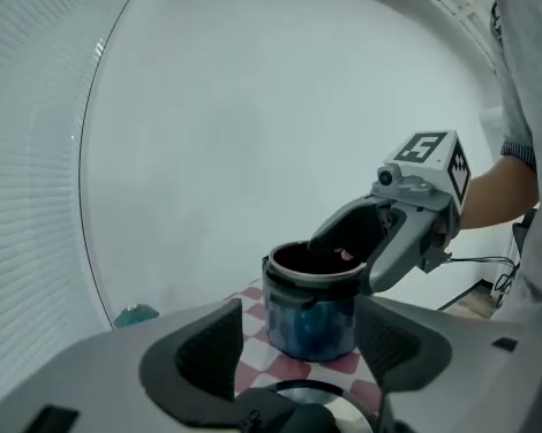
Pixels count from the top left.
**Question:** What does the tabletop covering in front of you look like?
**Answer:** Pink and white checks

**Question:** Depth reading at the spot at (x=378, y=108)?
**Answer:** Approximately 74.5cm

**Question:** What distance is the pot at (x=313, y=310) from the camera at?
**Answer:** Approximately 28.1cm

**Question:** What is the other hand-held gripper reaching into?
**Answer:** The blue pot

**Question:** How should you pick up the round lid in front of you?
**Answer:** Grip it by its black knob

